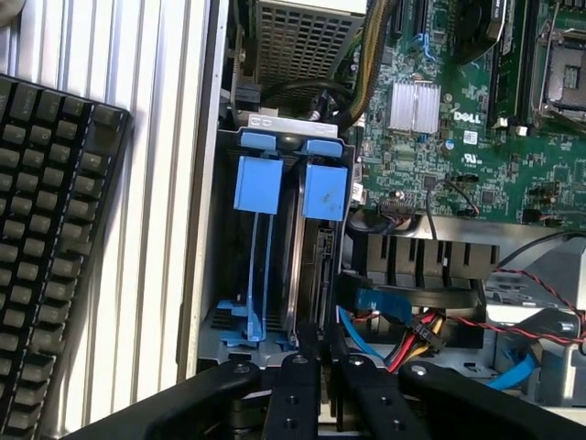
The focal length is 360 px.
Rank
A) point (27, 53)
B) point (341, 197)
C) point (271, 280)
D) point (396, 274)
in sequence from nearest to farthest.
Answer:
point (341, 197), point (271, 280), point (396, 274), point (27, 53)

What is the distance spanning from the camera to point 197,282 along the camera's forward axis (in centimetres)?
16.1

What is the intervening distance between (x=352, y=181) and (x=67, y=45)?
0.982 feet

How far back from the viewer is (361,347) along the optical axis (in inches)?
8.73

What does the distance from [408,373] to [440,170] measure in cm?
27.0

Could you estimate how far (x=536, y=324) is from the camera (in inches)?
8.46

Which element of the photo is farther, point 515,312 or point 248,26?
point 515,312

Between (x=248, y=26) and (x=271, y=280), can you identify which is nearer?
(x=248, y=26)

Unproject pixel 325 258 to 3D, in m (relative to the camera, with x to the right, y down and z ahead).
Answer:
(0.017, 0.018, 0.188)

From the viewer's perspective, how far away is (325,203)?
0.180 metres

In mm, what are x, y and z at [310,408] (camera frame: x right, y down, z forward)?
(4, 42, 82)

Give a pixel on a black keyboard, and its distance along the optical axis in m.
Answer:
[46, 230], 0.283 m

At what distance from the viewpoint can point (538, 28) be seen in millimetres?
334

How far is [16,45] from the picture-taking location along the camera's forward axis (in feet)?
1.020

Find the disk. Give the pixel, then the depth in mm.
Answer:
(315, 253), 187 mm

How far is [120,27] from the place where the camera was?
0.321 m

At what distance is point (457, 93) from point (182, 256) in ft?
0.963

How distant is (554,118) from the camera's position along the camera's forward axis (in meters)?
0.334

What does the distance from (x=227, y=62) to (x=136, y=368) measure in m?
0.285
